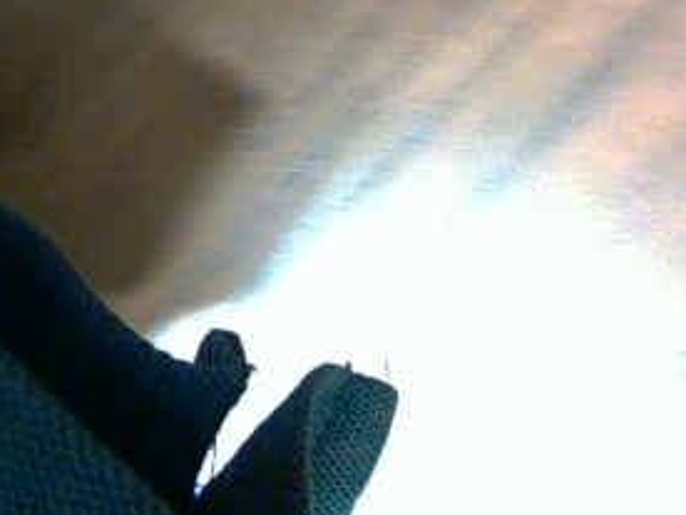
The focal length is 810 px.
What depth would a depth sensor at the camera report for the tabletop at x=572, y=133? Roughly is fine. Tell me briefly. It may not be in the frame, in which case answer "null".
Estimated at 5 inches.
